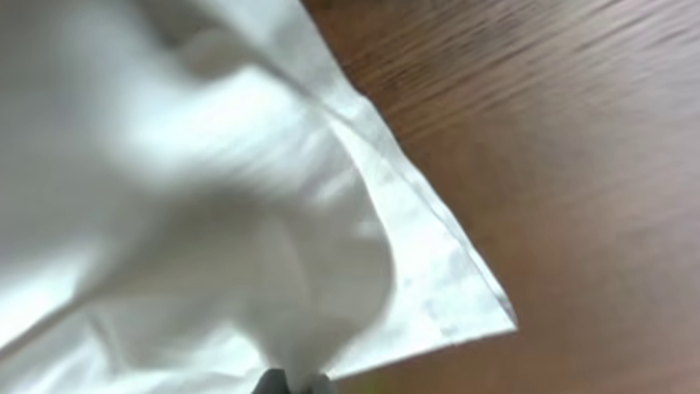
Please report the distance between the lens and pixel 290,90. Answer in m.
0.098 m
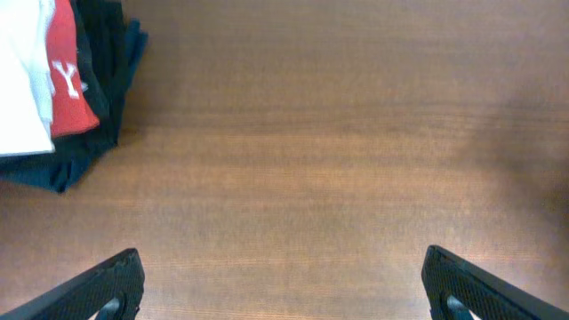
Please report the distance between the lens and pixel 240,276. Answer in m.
0.329 m
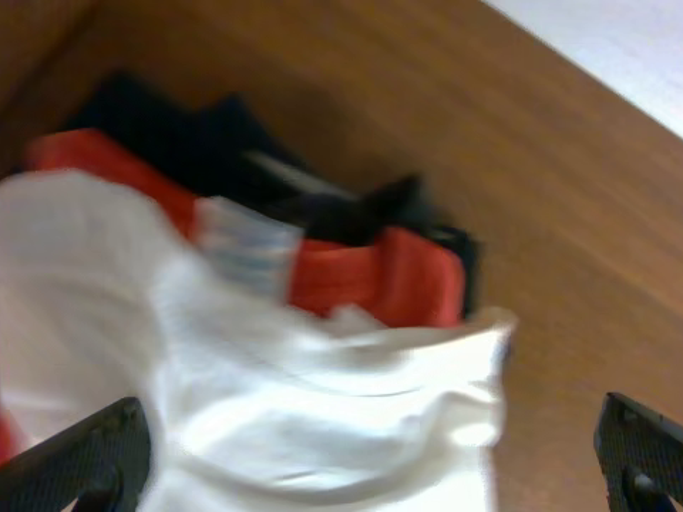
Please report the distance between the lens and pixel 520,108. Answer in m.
0.363 m
